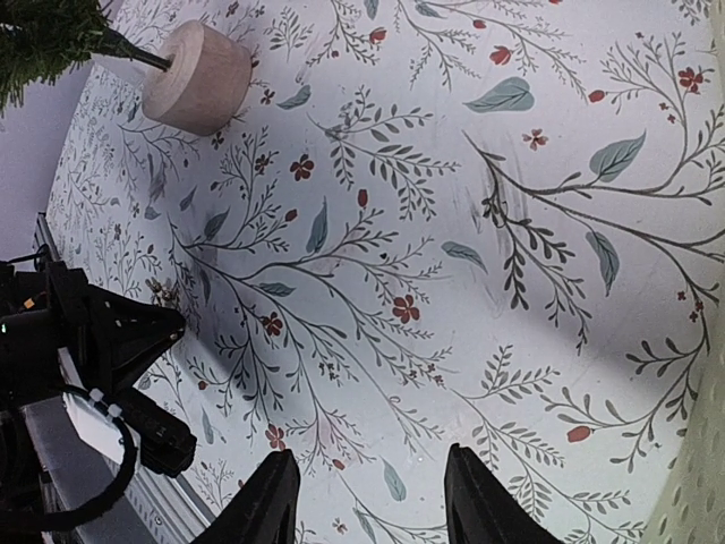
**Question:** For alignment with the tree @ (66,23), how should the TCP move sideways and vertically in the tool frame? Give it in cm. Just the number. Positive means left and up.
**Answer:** +17.1, +15.3

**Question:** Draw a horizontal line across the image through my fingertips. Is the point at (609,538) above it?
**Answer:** no

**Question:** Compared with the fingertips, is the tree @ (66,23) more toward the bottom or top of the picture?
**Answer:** top

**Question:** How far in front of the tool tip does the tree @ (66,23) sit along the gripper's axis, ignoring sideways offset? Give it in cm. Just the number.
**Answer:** 12.7

